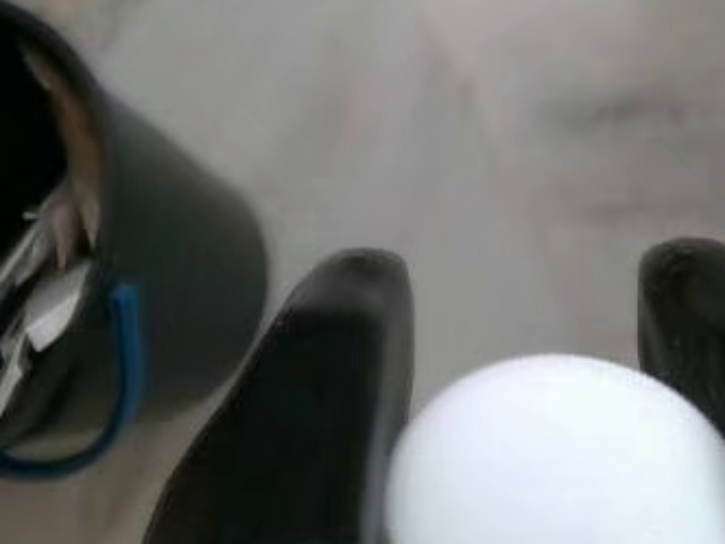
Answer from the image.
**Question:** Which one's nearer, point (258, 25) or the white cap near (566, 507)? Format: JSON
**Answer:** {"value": "white cap near (566, 507)"}

